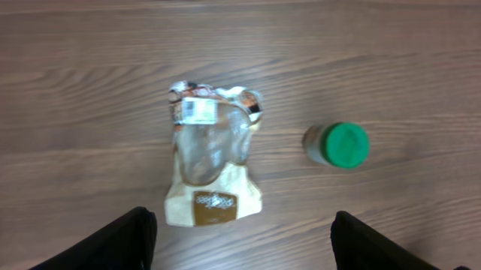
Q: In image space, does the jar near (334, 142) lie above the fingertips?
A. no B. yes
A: B
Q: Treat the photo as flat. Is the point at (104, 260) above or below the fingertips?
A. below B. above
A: A
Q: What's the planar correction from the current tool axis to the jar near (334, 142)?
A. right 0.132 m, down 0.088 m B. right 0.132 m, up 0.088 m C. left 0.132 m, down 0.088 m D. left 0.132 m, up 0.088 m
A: A
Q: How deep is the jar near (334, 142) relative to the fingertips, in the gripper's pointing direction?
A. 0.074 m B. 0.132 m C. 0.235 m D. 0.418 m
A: C
